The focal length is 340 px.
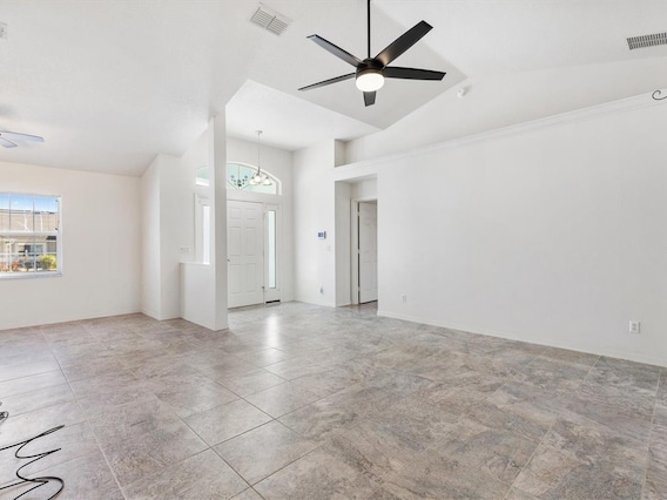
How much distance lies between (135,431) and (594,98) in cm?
592

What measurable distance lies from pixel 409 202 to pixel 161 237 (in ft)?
14.2

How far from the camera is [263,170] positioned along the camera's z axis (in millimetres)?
7426

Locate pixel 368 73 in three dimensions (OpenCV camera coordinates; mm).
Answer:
(307, -1562, 2972)

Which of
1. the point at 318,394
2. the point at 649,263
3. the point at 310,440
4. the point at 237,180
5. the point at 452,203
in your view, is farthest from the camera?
the point at 237,180

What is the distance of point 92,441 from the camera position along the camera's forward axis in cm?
228

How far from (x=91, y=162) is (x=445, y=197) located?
5860 millimetres

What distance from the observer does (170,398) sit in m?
2.90

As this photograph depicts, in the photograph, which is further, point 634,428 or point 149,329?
point 149,329

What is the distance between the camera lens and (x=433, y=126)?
5725mm

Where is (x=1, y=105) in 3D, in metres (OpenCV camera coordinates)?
(-3.77, -1.65, 3.82)

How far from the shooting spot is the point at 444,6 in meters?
3.57

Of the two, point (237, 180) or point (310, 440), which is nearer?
point (310, 440)

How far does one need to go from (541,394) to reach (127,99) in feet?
18.1

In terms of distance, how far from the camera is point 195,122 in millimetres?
5043

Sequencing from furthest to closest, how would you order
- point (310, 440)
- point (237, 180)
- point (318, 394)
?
point (237, 180) > point (318, 394) > point (310, 440)

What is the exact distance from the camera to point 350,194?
734cm

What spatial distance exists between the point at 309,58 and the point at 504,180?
3052 millimetres

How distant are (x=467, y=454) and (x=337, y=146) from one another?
6099mm

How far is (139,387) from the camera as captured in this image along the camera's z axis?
10.2 feet

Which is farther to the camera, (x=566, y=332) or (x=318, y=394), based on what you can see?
(x=566, y=332)

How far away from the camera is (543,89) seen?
15.0 ft

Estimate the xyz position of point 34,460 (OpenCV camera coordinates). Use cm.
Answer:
(-185, 130, 208)
